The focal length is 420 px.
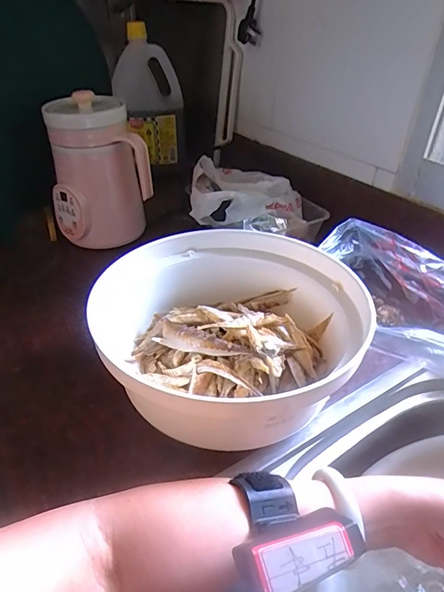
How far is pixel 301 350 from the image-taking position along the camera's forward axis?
396 mm

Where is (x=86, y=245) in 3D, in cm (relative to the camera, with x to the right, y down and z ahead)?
(-20.3, -7.4, 62.9)

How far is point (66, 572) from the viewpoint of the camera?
0.216 m

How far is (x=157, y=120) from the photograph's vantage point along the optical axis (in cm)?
79.2

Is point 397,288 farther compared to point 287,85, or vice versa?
point 287,85

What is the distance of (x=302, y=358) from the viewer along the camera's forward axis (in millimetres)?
396

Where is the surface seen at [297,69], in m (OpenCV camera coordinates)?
(0.115, -0.345, 0.694)

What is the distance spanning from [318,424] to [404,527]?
4.36 inches

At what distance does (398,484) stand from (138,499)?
187 millimetres

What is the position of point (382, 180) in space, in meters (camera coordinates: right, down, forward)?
(0.222, -0.158, 0.617)

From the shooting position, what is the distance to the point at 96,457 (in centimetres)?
35.4

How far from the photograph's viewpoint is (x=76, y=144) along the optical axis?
561mm

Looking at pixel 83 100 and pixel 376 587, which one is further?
pixel 83 100

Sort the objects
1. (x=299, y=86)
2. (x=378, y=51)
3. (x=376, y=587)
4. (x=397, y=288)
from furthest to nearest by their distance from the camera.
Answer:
(x=299, y=86), (x=378, y=51), (x=397, y=288), (x=376, y=587)

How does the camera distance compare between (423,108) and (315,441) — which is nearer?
(315,441)

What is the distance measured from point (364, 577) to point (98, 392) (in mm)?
296

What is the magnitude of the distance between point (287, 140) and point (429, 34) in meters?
0.253

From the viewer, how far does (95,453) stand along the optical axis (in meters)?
0.357

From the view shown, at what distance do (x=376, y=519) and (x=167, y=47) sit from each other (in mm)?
870

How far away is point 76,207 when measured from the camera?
0.586 metres

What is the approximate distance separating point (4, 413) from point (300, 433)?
281 millimetres

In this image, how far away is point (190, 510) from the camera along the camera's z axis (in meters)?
0.252

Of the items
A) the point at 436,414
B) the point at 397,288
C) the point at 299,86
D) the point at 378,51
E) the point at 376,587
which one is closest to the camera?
the point at 376,587
